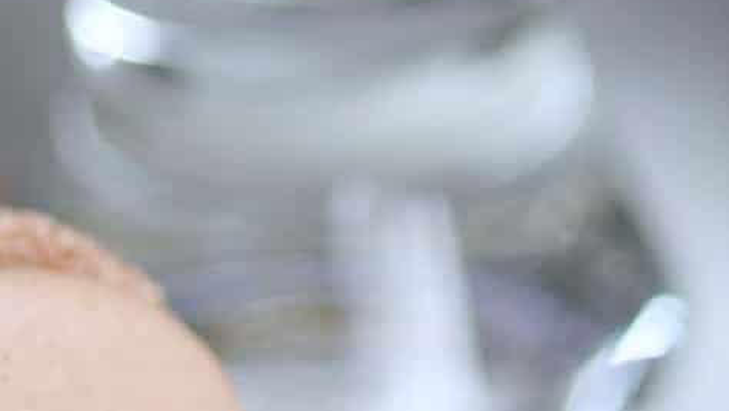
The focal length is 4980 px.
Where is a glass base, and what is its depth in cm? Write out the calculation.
Position in the image: (377, 228)
Edges: (66, 22), (637, 388)
Apparent size = sqrt((637 - 66)^2 + (388 - 22)^2) = 678 px
Real size: about 6.2 cm
Distance from the camera = focal length * real size / apparent size = 4980 * 6.2 / 678 = 45.5 cm
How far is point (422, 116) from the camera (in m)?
0.46
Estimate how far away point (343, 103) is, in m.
0.46
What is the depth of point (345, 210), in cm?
45.8
